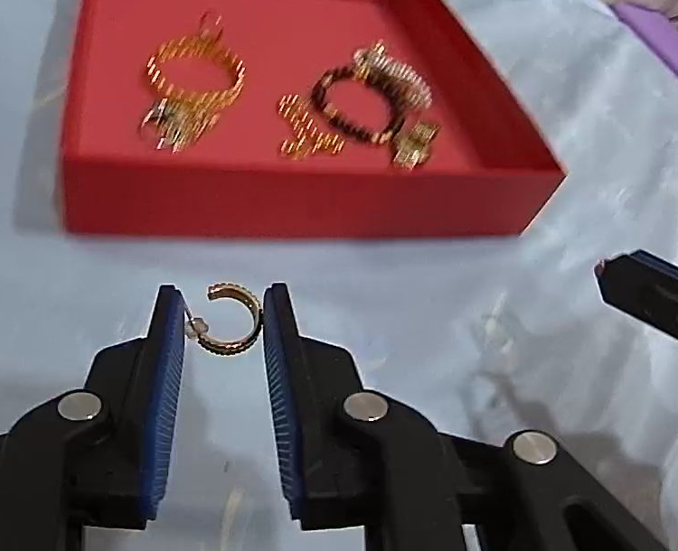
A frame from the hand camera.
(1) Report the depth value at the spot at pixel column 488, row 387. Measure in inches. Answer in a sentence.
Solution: It's roughly 9.6 in from the lens.
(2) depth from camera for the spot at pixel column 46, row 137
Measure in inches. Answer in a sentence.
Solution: It's 9.4 in away.
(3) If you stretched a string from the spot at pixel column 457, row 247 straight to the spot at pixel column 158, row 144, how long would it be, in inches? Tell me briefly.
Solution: Just about 6.4 in.
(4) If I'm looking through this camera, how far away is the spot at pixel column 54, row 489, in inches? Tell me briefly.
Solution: About 2.5 in from the camera.
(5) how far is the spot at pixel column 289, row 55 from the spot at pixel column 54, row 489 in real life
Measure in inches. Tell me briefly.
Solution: About 12.8 in, straight-line.
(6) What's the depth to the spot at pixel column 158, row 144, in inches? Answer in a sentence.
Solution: I'd estimate 10.2 in.
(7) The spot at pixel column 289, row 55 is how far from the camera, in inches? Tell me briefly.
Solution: Depth: 13.4 in.
